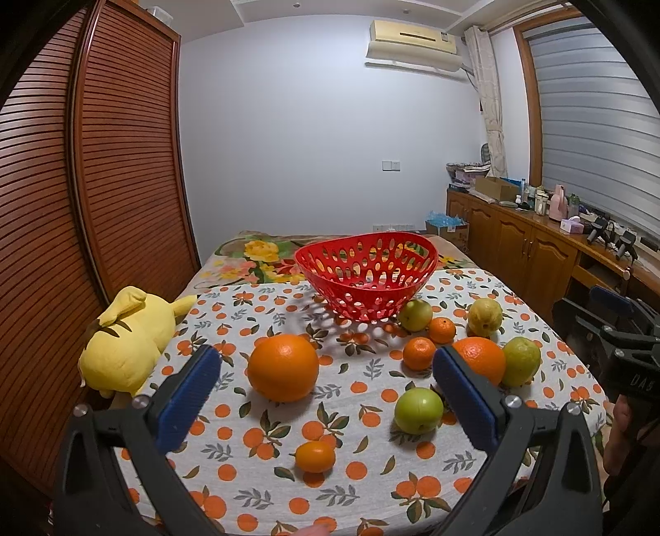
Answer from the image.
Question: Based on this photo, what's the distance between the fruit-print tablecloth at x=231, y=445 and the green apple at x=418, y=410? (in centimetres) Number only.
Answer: 20.1

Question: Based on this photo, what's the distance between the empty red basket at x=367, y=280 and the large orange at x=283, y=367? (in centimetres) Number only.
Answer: 32.1

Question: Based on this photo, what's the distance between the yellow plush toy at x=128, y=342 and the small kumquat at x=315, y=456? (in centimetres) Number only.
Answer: 57.2

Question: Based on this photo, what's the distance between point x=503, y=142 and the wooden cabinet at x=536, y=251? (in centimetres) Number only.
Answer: 116.1

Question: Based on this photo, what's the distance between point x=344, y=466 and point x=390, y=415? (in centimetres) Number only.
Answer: 8.2

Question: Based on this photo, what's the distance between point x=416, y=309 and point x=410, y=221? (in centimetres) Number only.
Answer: 219.1

